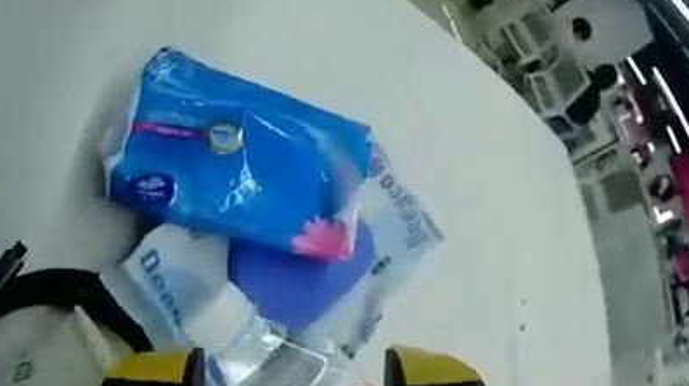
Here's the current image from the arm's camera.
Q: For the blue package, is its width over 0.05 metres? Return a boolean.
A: true
